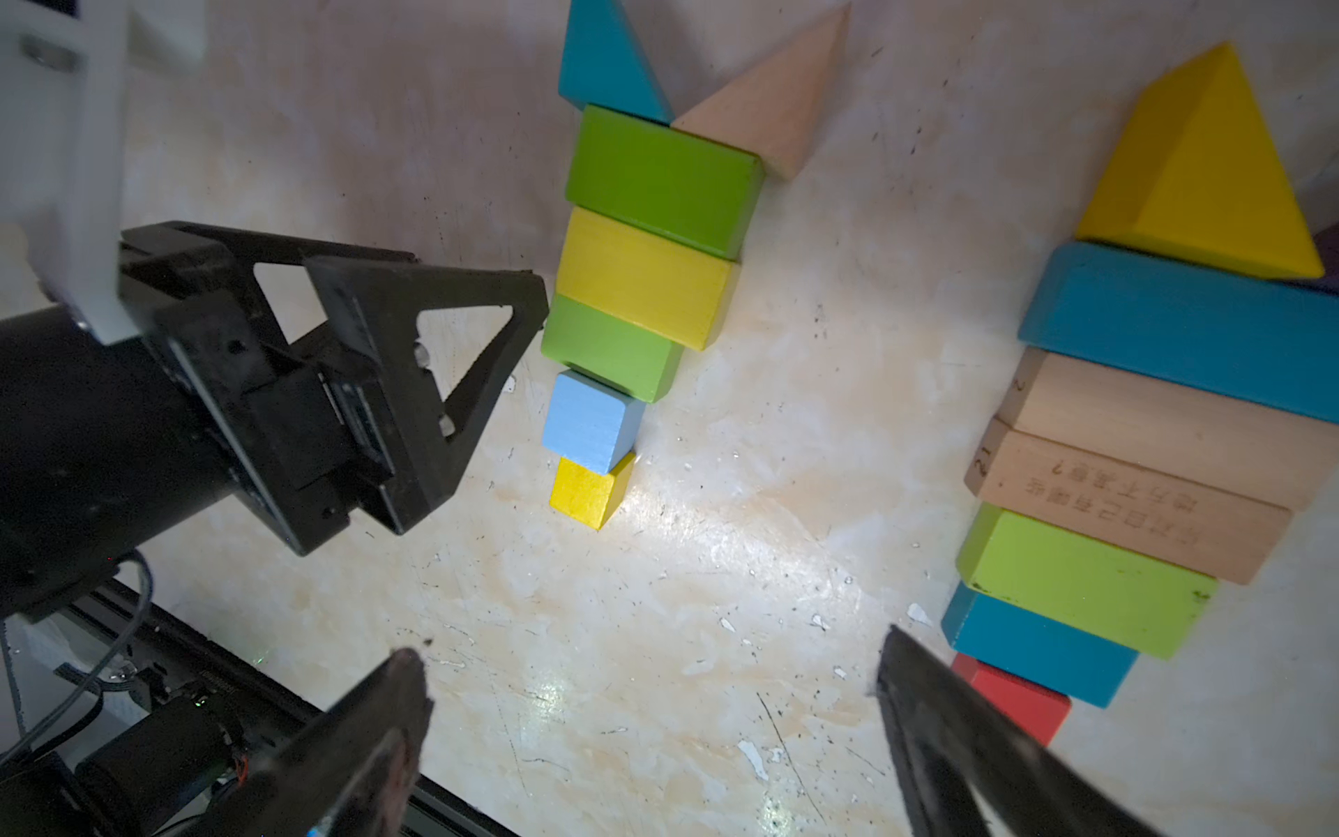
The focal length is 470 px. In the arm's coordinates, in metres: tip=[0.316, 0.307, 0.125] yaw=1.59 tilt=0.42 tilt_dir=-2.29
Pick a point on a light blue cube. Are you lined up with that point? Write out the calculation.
Light blue cube: at (593, 423)
Going straight down, the gripper lands at: (738, 481)
Gap right in the image ≈ -0.053 m
Gap up in the image ≈ 0.026 m
Image right, in the arm's axes = (cos(yaw), sin(yaw)) = (cos(1.59), sin(1.59)) = (-0.019, 1.000)
Image up, in the arm's axes = (-sin(yaw), cos(yaw)) = (-1.000, -0.019)
Move = gap right × image right + gap up × image up = -0.053 × (-0.019, 1.000) + 0.026 × (-1.000, -0.019) = (-0.025, -0.053) m
Target = tip + move = (0.316, 0.307) + (-0.025, -0.053) = (0.291, 0.254) m
Distance to move = √((-0.025)² + (-0.053)²) = 0.059 m
Lined up (within 0.02 m)? 0.059 ≥ 0.02, so no
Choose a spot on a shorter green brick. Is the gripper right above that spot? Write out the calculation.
Shorter green brick: at (630, 358)
Going straight down, the gripper lands at: (738, 481)
Gap right in the image ≈ -0.038 m
Gap up in the image ≈ 0.049 m
Image right, in the arm's axes = (cos(yaw), sin(yaw)) = (cos(1.59), sin(1.59)) = (-0.019, 1.000)
Image up, in the arm's axes = (-sin(yaw), cos(yaw)) = (-1.000, -0.019)
Move = gap right × image right + gap up × image up = -0.038 × (-0.019, 1.000) + 0.049 × (-1.000, -0.019) = (-0.048, -0.039) m
Target = tip + move = (0.316, 0.307) + (-0.048, -0.039) = (0.268, 0.268) m
Distance to move = √((-0.048)² + (-0.039)²) = 0.062 m
Lined up (within 0.02 m)? 0.062 ≥ 0.02, so no
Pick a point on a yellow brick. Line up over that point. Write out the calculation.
Yellow brick: at (634, 274)
Going straight down, the gripper lands at: (738, 481)
Gap right in the image ≈ -0.035 m
Gap up in the image ≈ 0.078 m
Image right, in the arm's axes = (cos(yaw), sin(yaw)) = (cos(1.59), sin(1.59)) = (-0.019, 1.000)
Image up, in the arm's axes = (-sin(yaw), cos(yaw)) = (-1.000, -0.019)
Move = gap right × image right + gap up × image up = -0.035 × (-0.019, 1.000) + 0.078 × (-1.000, -0.019) = (-0.077, -0.036) m
Target = tip + move = (0.316, 0.307) + (-0.077, -0.036) = (0.239, 0.271) m
Distance to move = √((-0.077)² + (-0.036)²) = 0.085 m
Lined up before the move (within 0.02 m)? 0.085 ≥ 0.02, so no
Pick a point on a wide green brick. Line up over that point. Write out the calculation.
Wide green brick: at (676, 184)
Going straight down, the gripper lands at: (738, 481)
Gap right in the image ≈ -0.020 m
Gap up in the image ≈ 0.104 m
Image right, in the arm's axes = (cos(yaw), sin(yaw)) = (cos(1.59), sin(1.59)) = (-0.019, 1.000)
Image up, in the arm's axes = (-sin(yaw), cos(yaw)) = (-1.000, -0.019)
Move = gap right × image right + gap up × image up = -0.020 × (-0.019, 1.000) + 0.104 × (-1.000, -0.019) = (-0.104, -0.022) m
Target = tip + move = (0.316, 0.307) + (-0.104, -0.022) = (0.212, 0.285) m
Distance to move = √((-0.104)² + (-0.022)²) = 0.106 m
Lined up before the move (within 0.02 m)? 0.106 ≥ 0.02, so no
